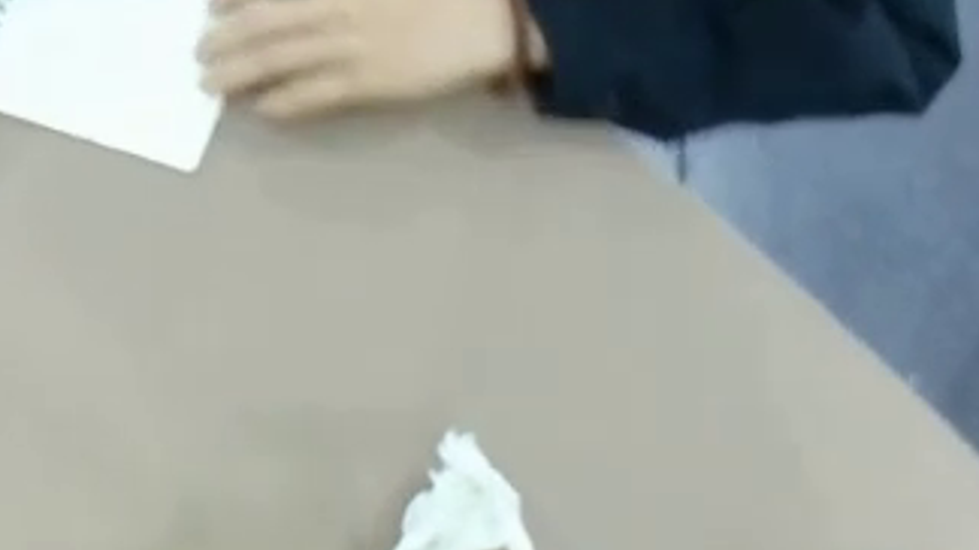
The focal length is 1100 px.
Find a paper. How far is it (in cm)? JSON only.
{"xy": [463, 518], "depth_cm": 51.6}
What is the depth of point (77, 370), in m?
0.524
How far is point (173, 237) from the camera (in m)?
0.533
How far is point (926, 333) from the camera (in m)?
1.462
